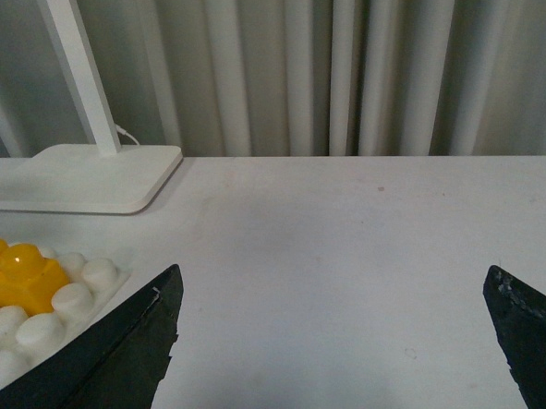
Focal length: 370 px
Prompt: Up or down, going by the wrist camera, to point the end effector at the yellow block at (31, 277)?
[A] up [B] down
Response: [B]

Prompt: Compared with the jaws, is the yellow block at (31, 277) on the left or the right?
[A] right [B] left
Response: [B]

Prompt: How far ahead of your fingertips is the yellow block at (31, 277), counting only the way the gripper faces?
[A] 6.1cm [B] 28.3cm [C] 13.2cm [D] 2.8cm
Response: [C]

